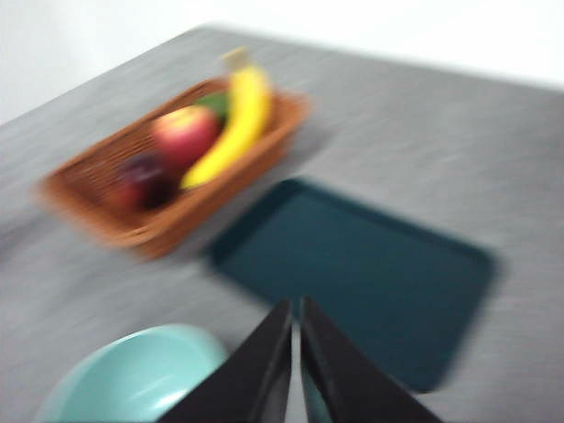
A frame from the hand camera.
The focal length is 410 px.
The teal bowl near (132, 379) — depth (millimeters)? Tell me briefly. That's 334 millimetres.
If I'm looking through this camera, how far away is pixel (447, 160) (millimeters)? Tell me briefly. 526 millimetres from the camera.
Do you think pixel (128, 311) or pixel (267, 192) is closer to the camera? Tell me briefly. Closer: pixel (128, 311)
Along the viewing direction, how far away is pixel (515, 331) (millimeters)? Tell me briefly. About 345 millimetres.
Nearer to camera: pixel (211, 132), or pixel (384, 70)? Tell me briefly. It looks like pixel (211, 132) is nearer.
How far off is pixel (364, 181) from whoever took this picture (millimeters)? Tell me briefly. The depth is 514 millimetres.
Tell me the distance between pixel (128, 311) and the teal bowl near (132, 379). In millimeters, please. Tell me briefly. 90 millimetres or so.
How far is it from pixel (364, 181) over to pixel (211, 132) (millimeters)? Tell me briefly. About 205 millimetres.
